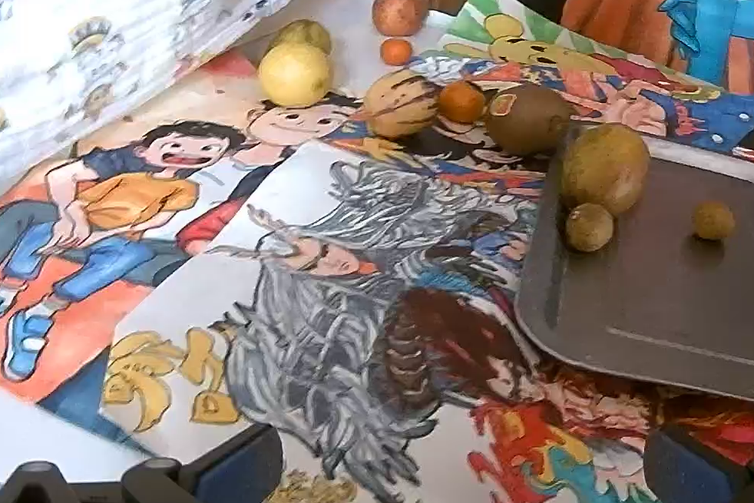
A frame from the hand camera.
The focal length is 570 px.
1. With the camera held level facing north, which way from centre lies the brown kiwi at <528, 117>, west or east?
east
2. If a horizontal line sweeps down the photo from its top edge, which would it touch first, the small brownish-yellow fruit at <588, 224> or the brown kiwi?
the brown kiwi
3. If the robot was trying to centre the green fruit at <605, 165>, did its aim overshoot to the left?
yes
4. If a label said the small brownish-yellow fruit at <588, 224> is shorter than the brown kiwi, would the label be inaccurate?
no
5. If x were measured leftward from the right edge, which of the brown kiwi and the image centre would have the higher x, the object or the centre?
the centre
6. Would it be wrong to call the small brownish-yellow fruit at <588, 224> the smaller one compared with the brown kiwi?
no
